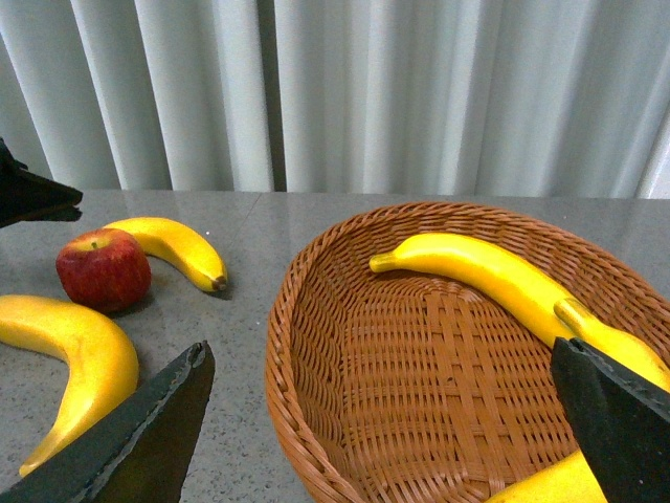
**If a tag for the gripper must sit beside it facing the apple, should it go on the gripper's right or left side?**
left

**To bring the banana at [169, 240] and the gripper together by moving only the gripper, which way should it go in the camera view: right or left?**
left

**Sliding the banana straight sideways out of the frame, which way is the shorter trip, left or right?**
left

